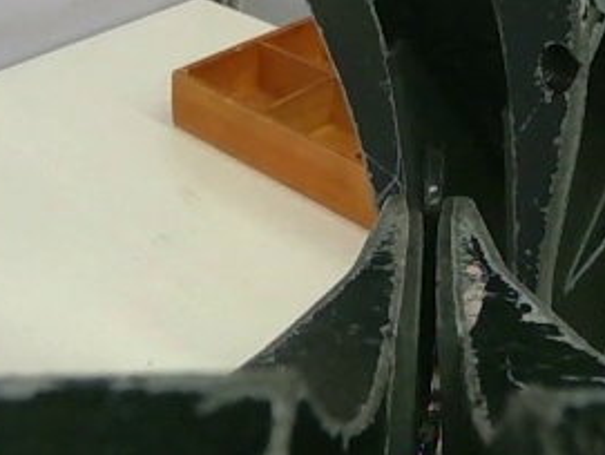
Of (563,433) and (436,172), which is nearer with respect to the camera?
(563,433)

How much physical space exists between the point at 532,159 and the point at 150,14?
76.4 centimetres

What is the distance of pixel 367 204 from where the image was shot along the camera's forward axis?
60.1 cm

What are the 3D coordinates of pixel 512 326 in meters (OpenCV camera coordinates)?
(0.022, 0.010, 0.090)

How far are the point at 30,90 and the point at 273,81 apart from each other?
196 mm

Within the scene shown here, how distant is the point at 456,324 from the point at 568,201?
3.48 inches

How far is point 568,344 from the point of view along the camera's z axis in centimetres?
8.6

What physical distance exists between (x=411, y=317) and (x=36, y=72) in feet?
2.39

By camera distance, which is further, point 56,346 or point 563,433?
point 56,346

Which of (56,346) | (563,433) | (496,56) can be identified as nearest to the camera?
(563,433)

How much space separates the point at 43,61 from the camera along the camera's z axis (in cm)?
79.0

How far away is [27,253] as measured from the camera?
23.05 inches

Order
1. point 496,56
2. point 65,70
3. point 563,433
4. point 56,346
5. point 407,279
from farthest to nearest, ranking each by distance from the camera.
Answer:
1. point 65,70
2. point 56,346
3. point 496,56
4. point 407,279
5. point 563,433

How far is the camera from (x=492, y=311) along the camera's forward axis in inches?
3.72

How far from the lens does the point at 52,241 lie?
59.4 centimetres

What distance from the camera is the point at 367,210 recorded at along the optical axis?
0.60 meters

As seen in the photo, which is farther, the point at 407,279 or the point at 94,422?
the point at 407,279

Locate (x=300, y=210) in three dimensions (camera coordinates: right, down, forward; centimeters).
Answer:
(0.0, -1.3, 63.2)

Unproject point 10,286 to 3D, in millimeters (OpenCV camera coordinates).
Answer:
(-171, 33, 560)

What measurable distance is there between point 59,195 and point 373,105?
47.9 cm

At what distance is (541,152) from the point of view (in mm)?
161

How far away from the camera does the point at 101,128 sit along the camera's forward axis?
0.71 meters

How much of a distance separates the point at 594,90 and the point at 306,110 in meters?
0.52
